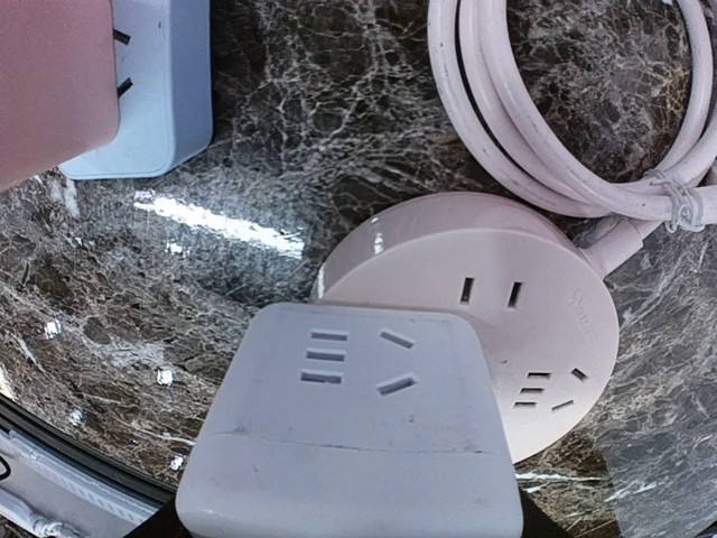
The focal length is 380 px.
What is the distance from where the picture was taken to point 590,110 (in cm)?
9.1

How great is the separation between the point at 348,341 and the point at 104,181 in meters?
0.106

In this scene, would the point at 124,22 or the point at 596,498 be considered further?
the point at 596,498

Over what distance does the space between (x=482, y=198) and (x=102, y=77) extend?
10.0 centimetres

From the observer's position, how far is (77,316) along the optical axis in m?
0.150

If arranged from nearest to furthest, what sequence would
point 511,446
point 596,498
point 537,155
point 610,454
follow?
point 537,155
point 511,446
point 610,454
point 596,498

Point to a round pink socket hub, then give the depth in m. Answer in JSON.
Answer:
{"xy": [549, 325], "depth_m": 0.092}

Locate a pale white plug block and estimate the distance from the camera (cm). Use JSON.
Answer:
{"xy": [353, 426], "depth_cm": 6.0}

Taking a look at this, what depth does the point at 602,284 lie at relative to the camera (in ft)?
0.279

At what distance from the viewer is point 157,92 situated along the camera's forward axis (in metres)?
0.076

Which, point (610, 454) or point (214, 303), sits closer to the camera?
point (214, 303)

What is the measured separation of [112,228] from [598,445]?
24.8 centimetres

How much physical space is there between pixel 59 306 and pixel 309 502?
16.8 cm

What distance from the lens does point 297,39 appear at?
9.2 cm

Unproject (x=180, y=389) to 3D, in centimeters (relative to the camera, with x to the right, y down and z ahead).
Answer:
(-7.8, 5.6, 16.2)

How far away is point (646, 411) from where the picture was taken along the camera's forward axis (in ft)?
0.476

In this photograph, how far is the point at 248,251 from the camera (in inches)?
4.89

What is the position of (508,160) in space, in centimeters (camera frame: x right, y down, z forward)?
(4.3, -2.9, 9.5)

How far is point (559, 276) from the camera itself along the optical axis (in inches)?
3.35
